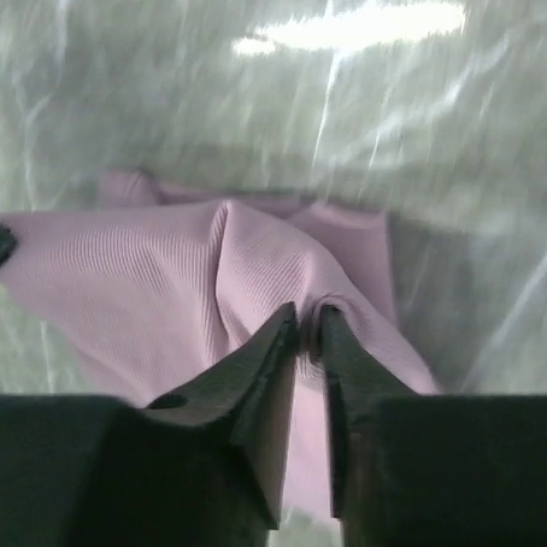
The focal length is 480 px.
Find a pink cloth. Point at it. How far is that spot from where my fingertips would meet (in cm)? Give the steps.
Where the fingertips would meet: pixel (308, 314), depth ≈ 14.9 cm
Pink cloth: pixel (156, 282), depth ≈ 19.7 cm
Ahead = object depth - fingertip depth = 19.7 - 14.9 = 4.8 cm
Right of the fingertips ≈ -6.5 cm
Down from the fingertips ≈ -0.7 cm
Straight-line distance = sqrt(ahead^2 + right^2 + down^2) = sqrt(4.8^2 + (-6.5)^2 + (-0.7)^2) = 8.1 cm
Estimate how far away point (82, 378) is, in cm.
36.7
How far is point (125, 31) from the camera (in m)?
0.23
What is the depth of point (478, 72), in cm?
16.9
